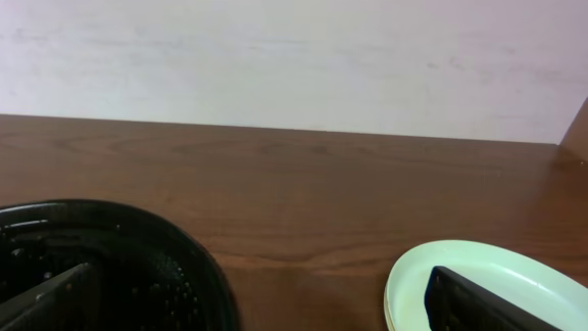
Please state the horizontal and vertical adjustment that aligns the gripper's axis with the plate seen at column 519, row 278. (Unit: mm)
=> right by 240mm / down by 143mm
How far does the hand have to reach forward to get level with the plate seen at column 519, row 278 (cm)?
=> 16.6cm
